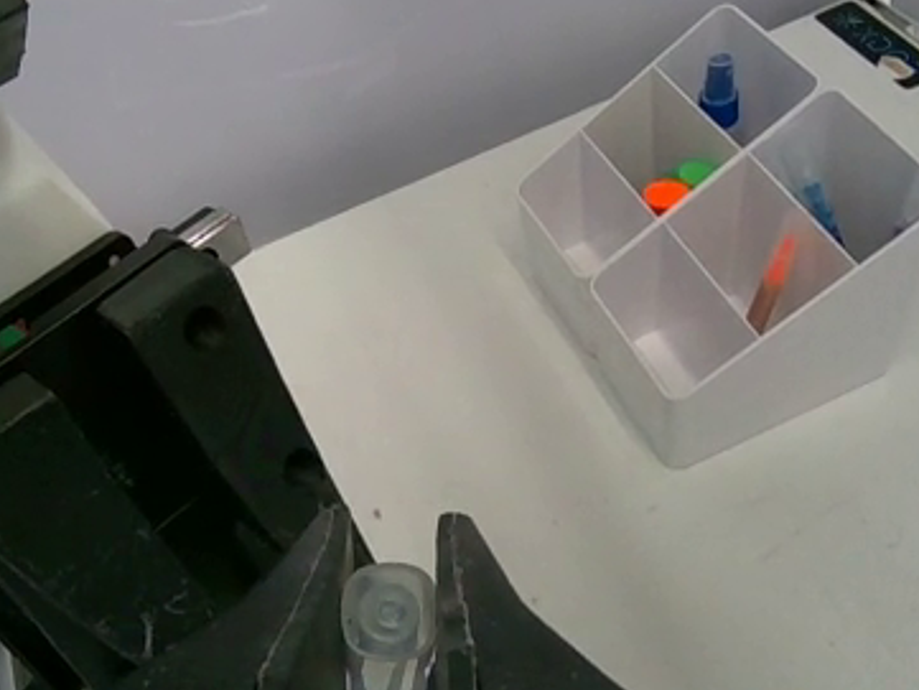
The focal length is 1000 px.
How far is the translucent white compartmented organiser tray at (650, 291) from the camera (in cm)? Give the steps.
Actual size: about 21.5 cm
Opposite edges: (612, 102), (860, 386)
Size in the image = sqrt((860 - 612)^2 + (386 - 102)^2) = 377 px
Distance = focal length * actual size / size in the image = 1000 * 21.5 / 377 = 57.0 cm
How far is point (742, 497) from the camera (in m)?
0.532
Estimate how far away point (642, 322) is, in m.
0.580
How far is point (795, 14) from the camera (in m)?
0.800
